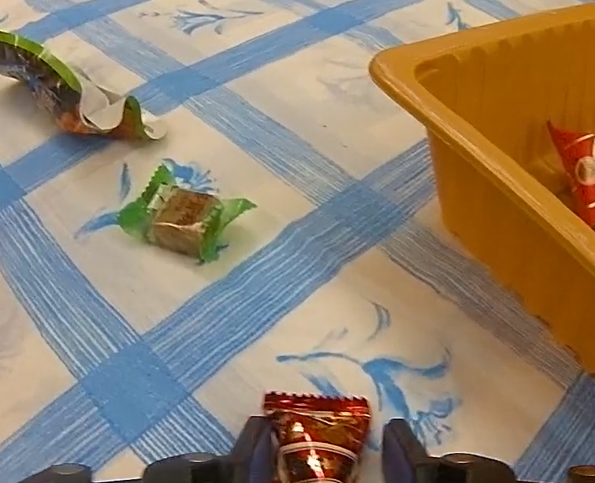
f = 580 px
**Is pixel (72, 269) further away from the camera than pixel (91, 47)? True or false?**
False.

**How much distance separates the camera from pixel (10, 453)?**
Roughly 16.2 centimetres from the viewpoint.

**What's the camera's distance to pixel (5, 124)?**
Somewhere near 26.9 centimetres.

